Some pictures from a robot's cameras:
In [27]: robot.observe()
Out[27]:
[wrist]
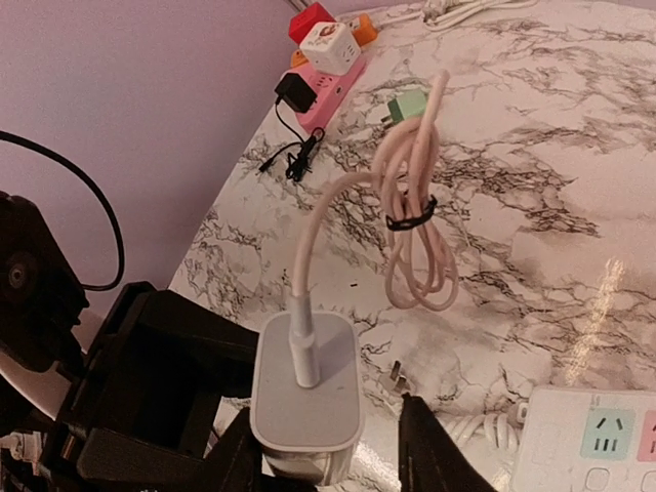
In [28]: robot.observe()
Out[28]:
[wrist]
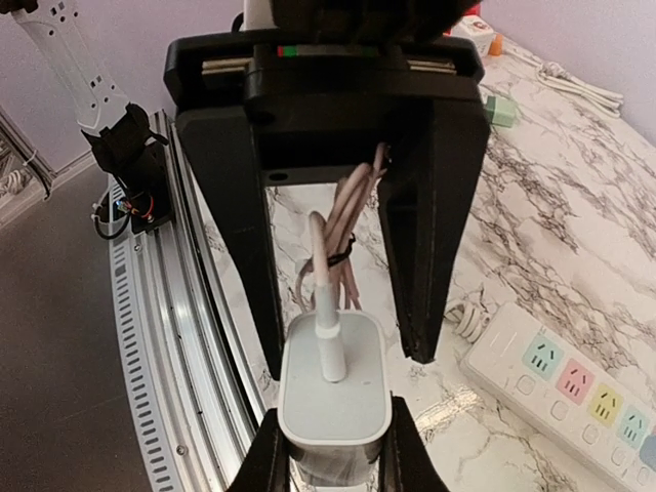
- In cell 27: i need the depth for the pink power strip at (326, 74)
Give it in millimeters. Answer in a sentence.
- The camera is 477 millimetres from the pink power strip at (326, 74).
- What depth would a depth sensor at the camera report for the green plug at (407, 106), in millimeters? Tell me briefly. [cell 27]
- 370 millimetres from the camera.
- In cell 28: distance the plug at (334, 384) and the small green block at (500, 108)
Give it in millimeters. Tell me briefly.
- roughly 507 millimetres
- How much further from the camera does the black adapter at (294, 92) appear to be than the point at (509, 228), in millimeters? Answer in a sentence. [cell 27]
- It's 169 millimetres farther away.
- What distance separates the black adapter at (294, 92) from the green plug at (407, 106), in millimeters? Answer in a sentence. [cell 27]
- I get 160 millimetres.
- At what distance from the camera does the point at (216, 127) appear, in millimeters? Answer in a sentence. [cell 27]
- The camera is 641 millimetres from the point at (216, 127).
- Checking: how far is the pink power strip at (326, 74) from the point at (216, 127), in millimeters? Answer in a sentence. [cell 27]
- It comes to 267 millimetres.
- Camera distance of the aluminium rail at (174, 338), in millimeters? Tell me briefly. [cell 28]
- Somewhere near 368 millimetres.
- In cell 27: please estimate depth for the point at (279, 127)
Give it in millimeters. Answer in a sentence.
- That's 563 millimetres.
